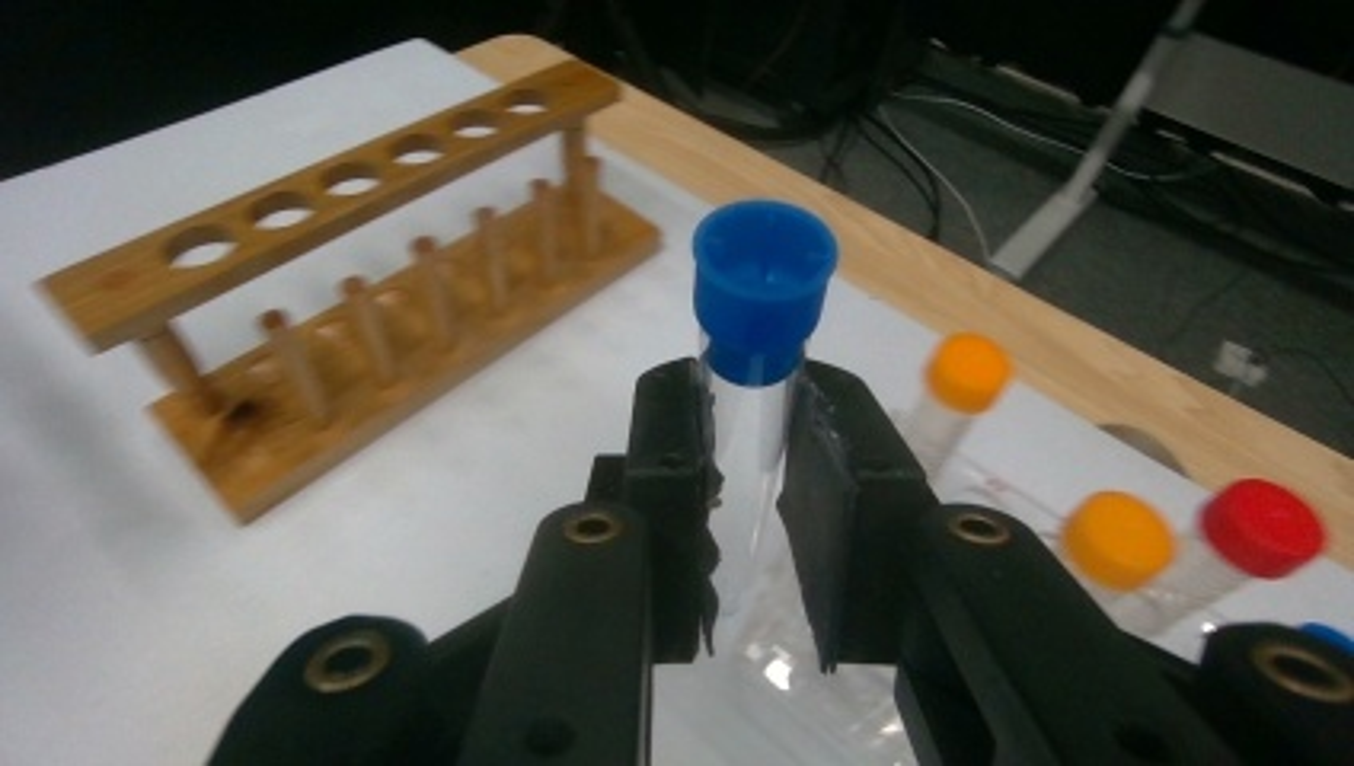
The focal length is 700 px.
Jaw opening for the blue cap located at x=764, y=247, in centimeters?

1.2 cm

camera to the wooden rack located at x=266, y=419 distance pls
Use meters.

0.279 m

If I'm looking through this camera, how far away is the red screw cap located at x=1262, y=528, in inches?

6.0 in

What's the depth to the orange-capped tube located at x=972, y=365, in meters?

0.184 m

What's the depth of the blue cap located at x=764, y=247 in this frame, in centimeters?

6.9 cm

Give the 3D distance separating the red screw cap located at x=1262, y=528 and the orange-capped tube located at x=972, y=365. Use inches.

2.8 in

